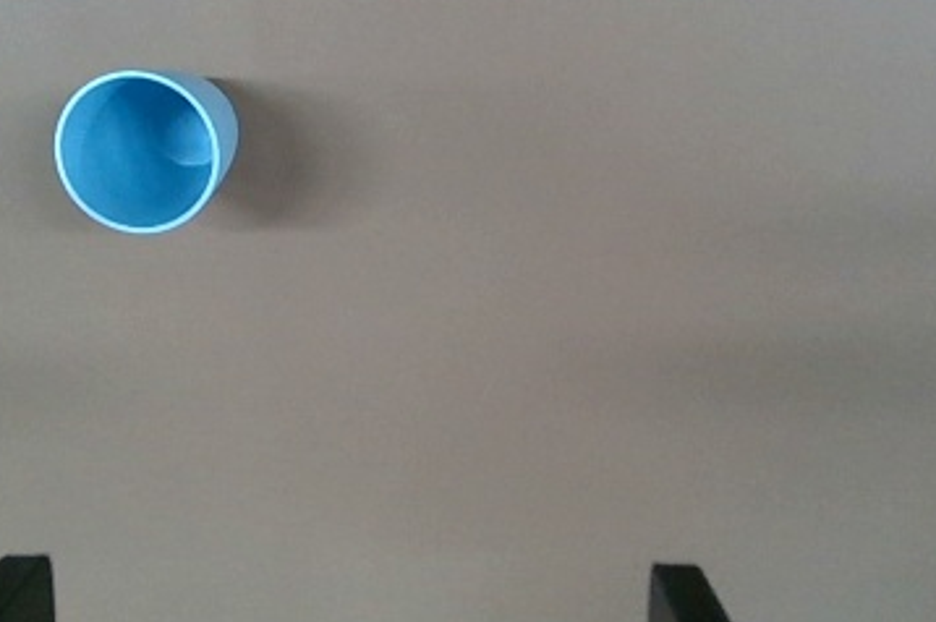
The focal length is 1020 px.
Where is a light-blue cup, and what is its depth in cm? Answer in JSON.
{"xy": [145, 139], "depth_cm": 57.3}
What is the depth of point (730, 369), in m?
0.60
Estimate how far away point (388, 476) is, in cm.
62.6
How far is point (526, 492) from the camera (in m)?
0.63
